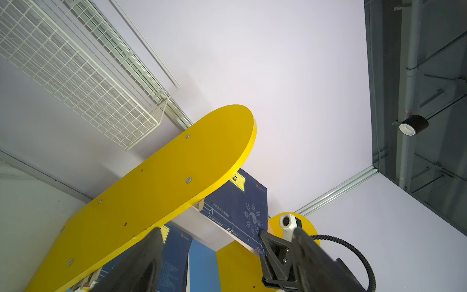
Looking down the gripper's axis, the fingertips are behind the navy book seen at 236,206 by 17.0 centimetres.
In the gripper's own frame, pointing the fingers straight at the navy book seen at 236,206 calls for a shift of 1.6 centimetres to the right and 15.3 centimetres down.
